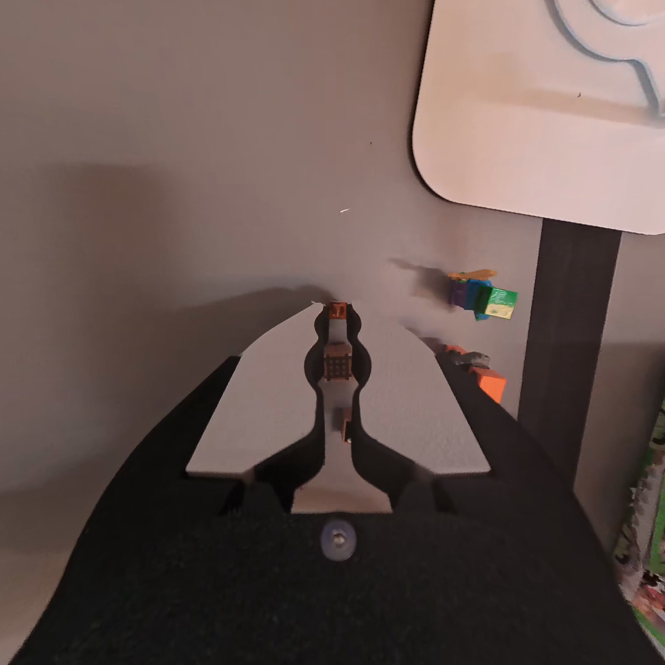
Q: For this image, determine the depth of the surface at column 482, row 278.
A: Close to 5 in.
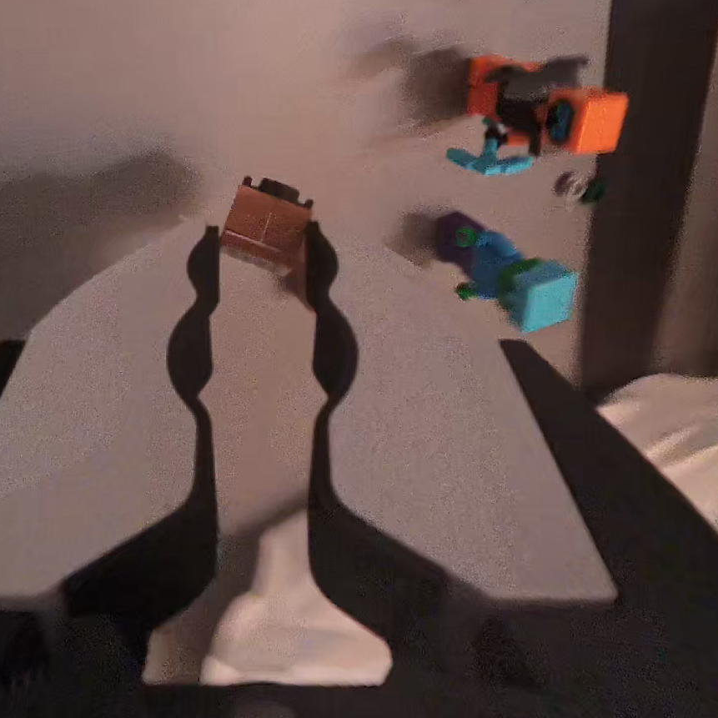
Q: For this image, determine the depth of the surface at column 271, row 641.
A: Close to 9 in.
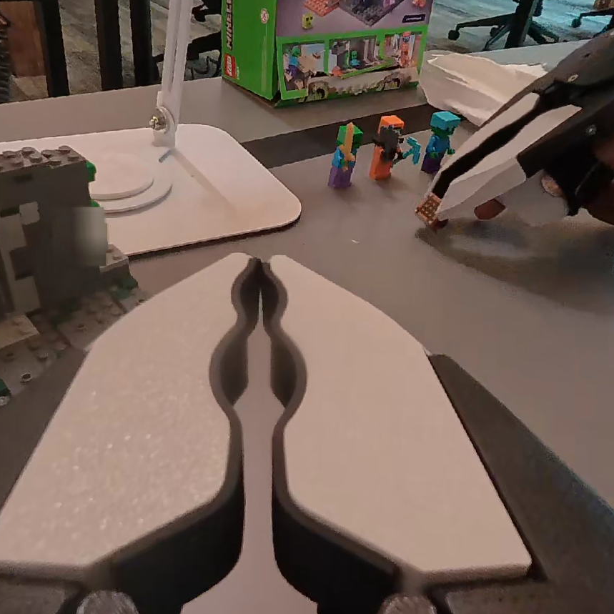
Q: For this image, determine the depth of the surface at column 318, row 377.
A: Close to 4 in.
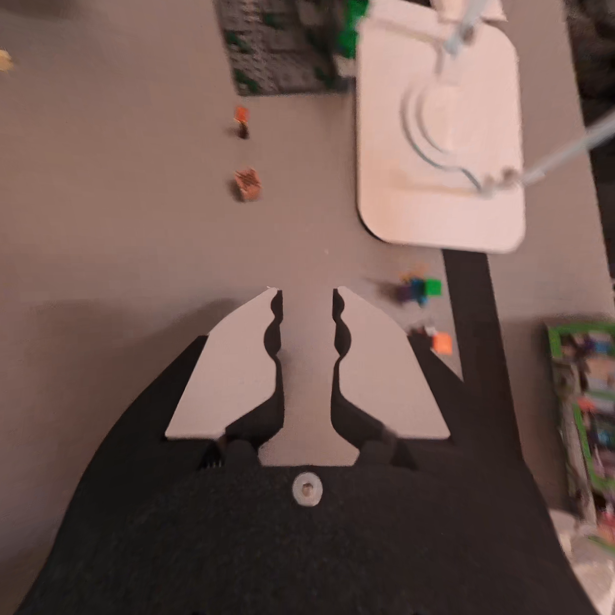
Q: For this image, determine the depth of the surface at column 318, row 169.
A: Close to 9 in.
